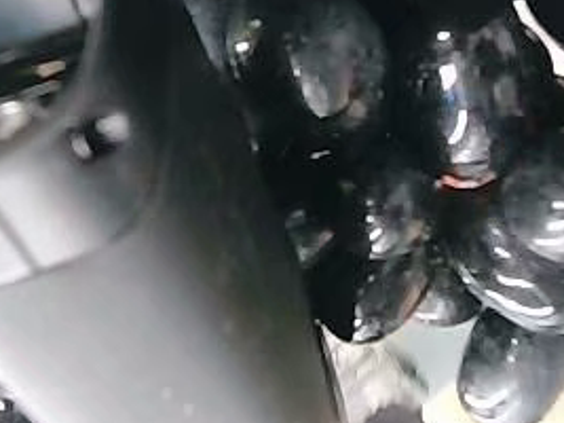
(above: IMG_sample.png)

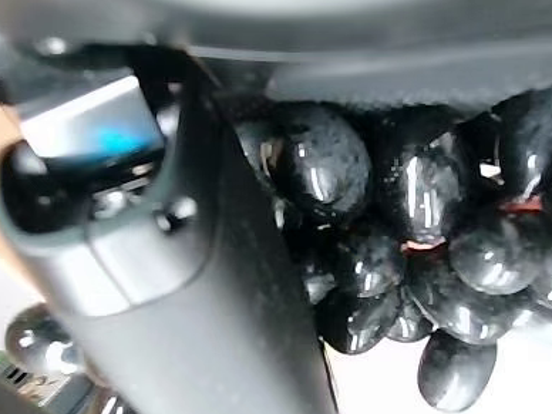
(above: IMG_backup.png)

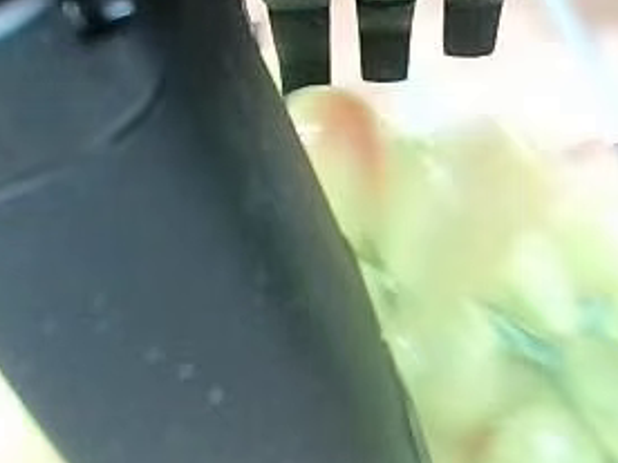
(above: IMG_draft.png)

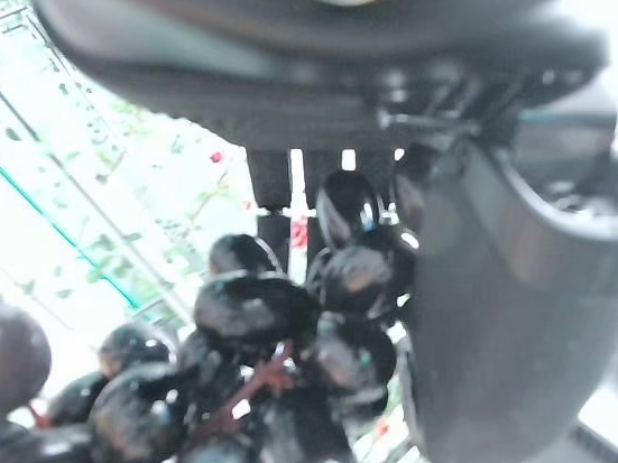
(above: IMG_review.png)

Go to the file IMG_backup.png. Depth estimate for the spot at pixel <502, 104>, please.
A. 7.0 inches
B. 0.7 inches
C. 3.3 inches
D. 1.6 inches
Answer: C.
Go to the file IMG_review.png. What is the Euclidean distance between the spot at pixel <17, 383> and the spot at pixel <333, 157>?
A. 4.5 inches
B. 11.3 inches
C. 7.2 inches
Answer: A.
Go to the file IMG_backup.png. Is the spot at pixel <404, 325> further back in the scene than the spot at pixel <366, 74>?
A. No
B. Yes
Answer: B.
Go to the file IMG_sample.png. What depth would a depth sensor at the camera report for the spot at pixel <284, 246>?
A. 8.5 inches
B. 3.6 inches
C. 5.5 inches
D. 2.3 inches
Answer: B.
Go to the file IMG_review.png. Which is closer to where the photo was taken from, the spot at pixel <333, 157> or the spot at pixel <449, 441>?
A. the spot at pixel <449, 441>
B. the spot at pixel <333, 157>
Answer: A.
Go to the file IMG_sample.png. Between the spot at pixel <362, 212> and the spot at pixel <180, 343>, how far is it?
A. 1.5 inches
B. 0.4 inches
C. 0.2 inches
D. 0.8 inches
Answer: A.
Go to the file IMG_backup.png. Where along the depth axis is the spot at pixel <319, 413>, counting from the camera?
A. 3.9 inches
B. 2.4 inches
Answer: A.
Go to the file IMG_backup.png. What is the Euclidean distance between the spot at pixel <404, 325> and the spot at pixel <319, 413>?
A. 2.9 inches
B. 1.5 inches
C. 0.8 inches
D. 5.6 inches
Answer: B.
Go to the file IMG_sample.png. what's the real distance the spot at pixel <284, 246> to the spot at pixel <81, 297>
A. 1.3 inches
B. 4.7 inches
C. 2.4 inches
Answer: A.
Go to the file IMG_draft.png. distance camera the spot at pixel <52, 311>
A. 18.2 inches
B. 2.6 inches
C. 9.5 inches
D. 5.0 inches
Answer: B.
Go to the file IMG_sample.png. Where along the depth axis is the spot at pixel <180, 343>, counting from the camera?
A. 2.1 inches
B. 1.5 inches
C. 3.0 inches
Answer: C.
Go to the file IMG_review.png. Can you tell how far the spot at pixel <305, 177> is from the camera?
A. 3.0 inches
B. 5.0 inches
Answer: B.
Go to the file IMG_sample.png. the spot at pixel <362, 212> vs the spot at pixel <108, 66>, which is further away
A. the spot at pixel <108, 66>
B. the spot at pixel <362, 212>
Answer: B.
